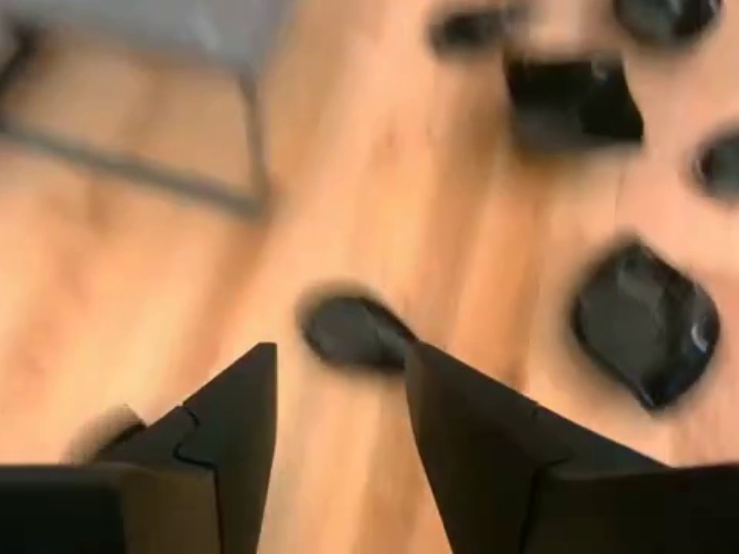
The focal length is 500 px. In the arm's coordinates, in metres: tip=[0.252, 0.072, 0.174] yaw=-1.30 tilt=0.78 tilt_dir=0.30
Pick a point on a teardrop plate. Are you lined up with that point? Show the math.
Teardrop plate: pixel (357, 330)
Where the gripper would land if it went straight down: (328, 455)
Gap right in the image: about 0.018 m
Gap up in the image: about 0.070 m
Image right, in the arm's axes = (cos(yaw), sin(yaw)) = (cos(-1.30), sin(-1.30)) = (0.267, -0.964)
Image up, in the arm's axes = (-sin(yaw), cos(yaw)) = (0.964, 0.267)
Move = gap right * image right + gap up * image up = 0.018 * (0.267, -0.964) + 0.070 * (0.964, 0.267) = (0.072, 0.001) m
Target = tip + move = (0.252, 0.072) + (0.072, 0.001) = (0.324, 0.073) m
Distance to move = sqrt(0.072^2 + 0.001^2) = 0.072 m
Lined up (within 0.02 m)? 0.072 >= 0.02, so no
